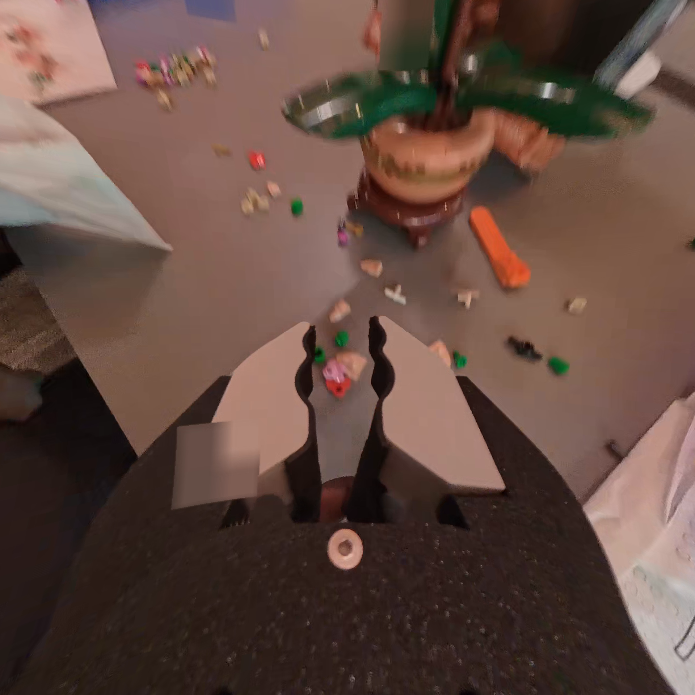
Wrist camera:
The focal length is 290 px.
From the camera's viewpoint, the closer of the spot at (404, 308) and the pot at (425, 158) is the pot at (425, 158).
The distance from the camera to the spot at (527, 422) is 181 mm.
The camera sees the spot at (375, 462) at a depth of 166 mm.
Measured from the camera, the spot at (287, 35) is 322 mm away.
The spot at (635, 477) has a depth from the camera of 165 mm.
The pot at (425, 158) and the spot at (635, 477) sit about 216 mm from each other.
